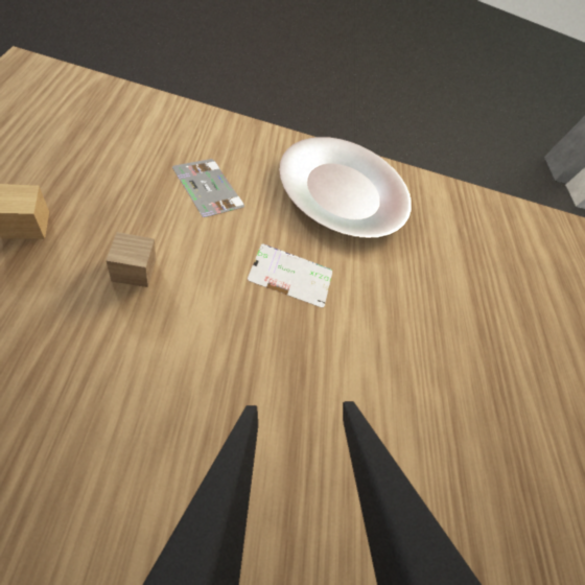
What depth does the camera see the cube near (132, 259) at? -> 0.330 m
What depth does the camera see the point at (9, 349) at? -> 0.297 m
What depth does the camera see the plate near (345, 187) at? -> 0.506 m
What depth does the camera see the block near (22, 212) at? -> 0.325 m
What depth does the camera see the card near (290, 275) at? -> 0.408 m
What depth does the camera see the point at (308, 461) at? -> 0.311 m
